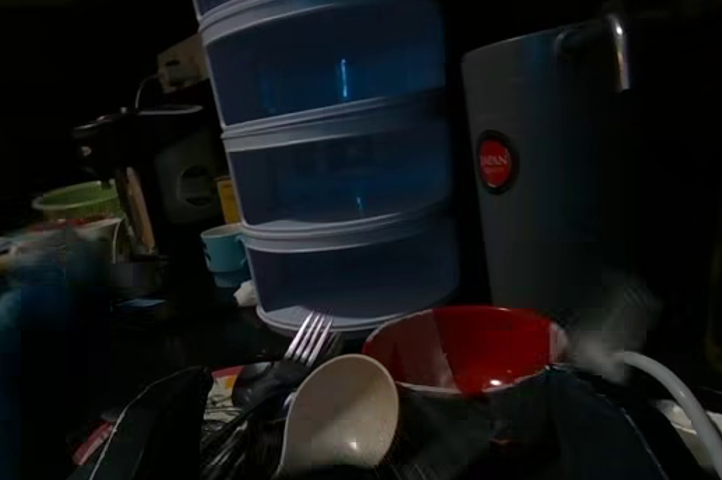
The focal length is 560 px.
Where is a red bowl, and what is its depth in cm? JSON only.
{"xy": [471, 350], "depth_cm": 40.8}
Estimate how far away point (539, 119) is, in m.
0.390
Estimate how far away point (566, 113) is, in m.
0.382
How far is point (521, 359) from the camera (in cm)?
38.1
